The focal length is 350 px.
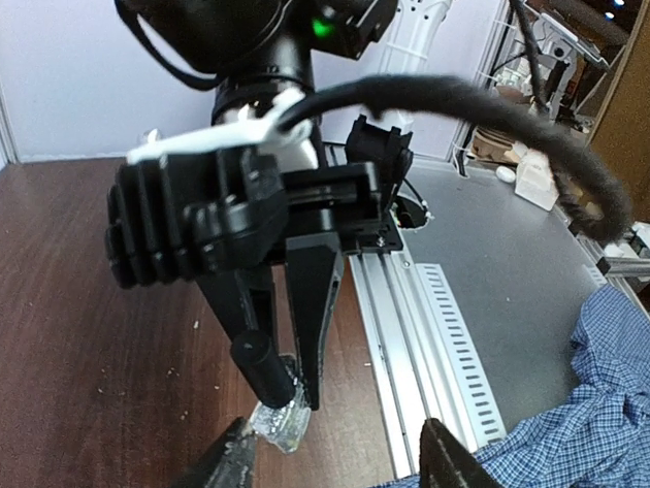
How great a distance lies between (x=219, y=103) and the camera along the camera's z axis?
16.2 cm

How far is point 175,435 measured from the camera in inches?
10.03

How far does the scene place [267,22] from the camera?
12.6cm

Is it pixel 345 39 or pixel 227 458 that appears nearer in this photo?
pixel 227 458

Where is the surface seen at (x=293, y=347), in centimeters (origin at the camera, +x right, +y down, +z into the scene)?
(-3.3, 10.7, 35.1)

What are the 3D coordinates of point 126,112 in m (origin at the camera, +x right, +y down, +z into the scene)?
(-0.379, -0.252, 0.560)

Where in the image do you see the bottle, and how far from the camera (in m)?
(275,419), 0.124 m

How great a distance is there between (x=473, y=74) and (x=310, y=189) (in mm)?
638

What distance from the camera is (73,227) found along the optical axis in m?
0.420

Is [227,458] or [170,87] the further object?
[170,87]

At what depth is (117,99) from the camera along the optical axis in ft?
1.773

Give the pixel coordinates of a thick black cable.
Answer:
(480, 106)

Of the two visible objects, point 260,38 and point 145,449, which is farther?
point 145,449

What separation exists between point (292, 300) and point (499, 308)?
14.99 inches

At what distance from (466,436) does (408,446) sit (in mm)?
63

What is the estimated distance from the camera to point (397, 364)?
0.343 metres

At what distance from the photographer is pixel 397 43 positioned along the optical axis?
1.192 feet

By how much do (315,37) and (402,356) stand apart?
309mm

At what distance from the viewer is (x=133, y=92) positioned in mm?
538
